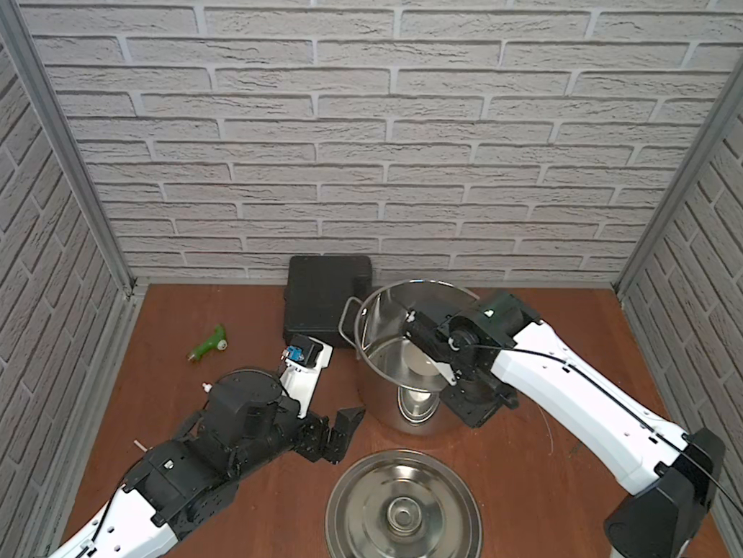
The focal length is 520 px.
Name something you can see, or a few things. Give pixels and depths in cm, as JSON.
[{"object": "black plastic tool case", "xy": [318, 287], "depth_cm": 116.0}, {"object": "green plastic tap fitting", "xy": [217, 339], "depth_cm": 109.7}]
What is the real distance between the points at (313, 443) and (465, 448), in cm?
44.6
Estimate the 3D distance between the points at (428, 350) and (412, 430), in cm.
39.8
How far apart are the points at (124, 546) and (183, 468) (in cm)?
8.2
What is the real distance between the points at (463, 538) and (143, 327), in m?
0.79
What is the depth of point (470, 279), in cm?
125.9
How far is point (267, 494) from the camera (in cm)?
91.2
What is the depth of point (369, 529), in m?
0.86
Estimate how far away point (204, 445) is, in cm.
53.4
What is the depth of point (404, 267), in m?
1.24
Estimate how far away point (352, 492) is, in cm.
90.7
